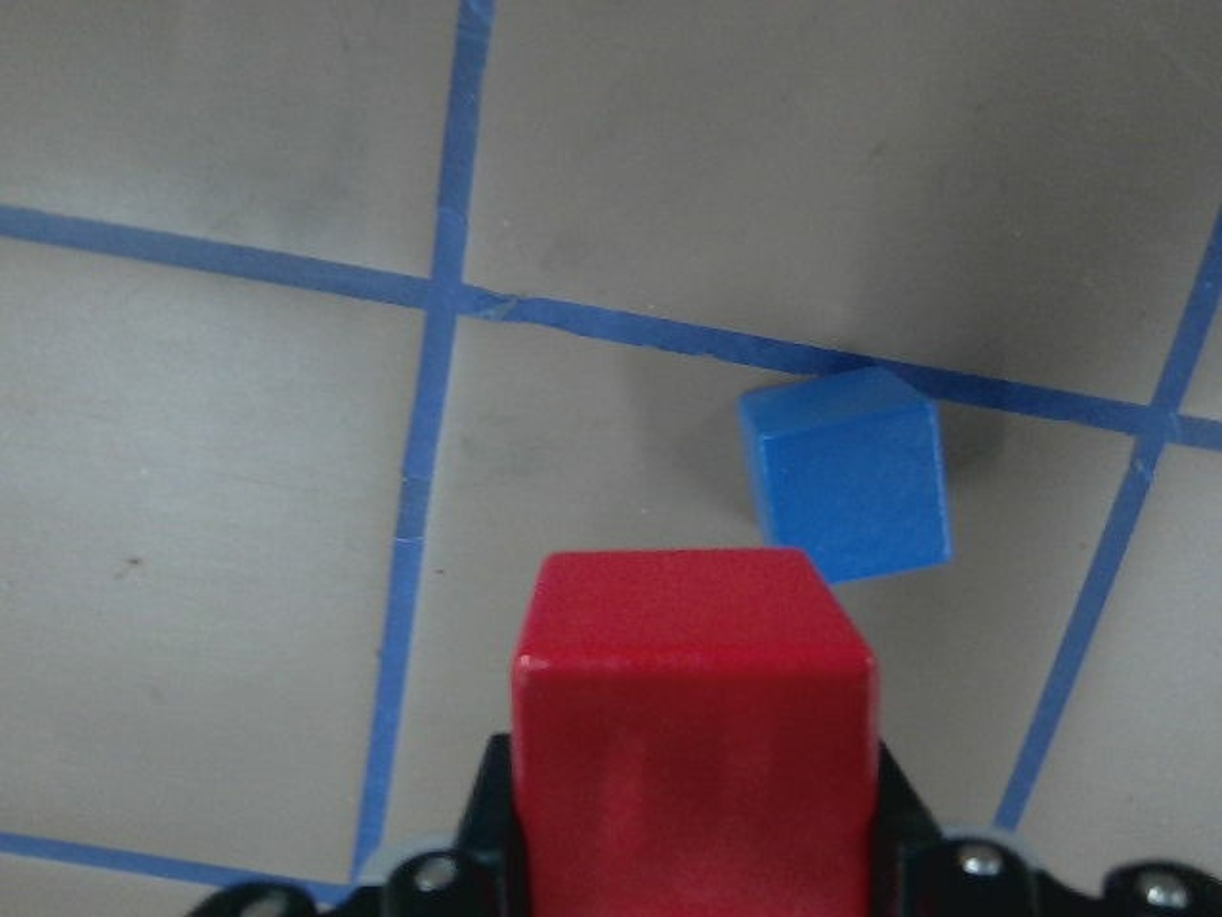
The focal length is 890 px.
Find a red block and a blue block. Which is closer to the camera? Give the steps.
Red block: at (697, 686), depth ≈ 12.0 cm
Blue block: at (842, 447), depth ≈ 22.6 cm
Compare the depths: 12.0 < 22.6
Answer: red block
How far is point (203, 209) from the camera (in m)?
0.26
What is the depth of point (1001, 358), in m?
0.27
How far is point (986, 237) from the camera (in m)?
0.26
